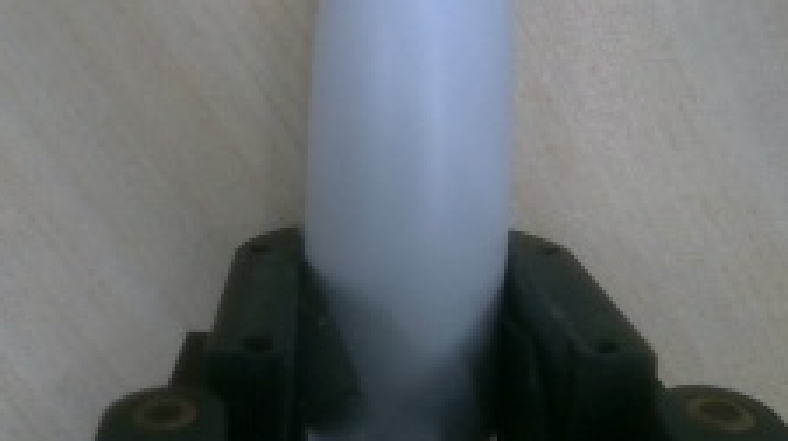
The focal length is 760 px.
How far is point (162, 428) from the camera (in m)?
0.067
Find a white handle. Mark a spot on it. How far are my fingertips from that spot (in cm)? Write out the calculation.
Where the fingertips would meet: pixel (384, 282), depth ≈ 11.2 cm
White handle: pixel (408, 169), depth ≈ 8.0 cm
Ahead = object depth - fingertip depth = 8.0 - 11.2 = -3.2 cm
Right of the fingertips ≈ 0.0 cm
Down from the fingertips ≈ -1.4 cm
Distance = sqrt(ahead^2 + right^2 + down^2) = sqrt((-3.2)^2 + 0.0^2 + (-1.4)^2) = 3.5 cm
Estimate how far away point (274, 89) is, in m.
0.107
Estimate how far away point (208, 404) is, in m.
0.070
